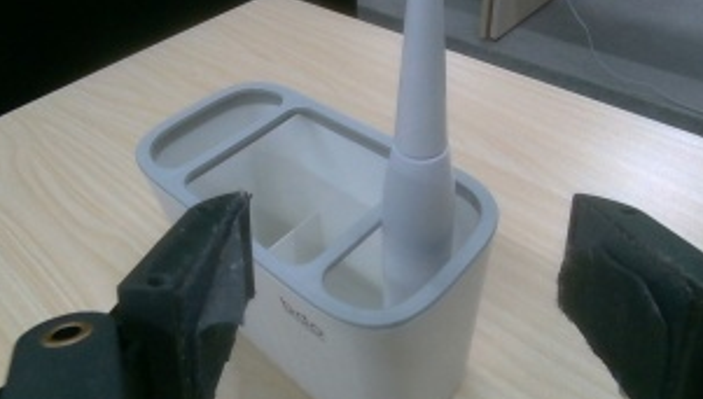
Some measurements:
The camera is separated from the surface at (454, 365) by 22 cm.
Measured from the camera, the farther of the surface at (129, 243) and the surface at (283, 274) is the surface at (129, 243).
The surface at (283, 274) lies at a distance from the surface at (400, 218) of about 4 cm.
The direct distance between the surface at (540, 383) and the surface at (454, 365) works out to 6 cm.
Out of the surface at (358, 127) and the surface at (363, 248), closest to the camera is the surface at (363, 248).
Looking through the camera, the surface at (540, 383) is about 25 cm away.
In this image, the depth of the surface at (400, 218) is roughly 16 cm.
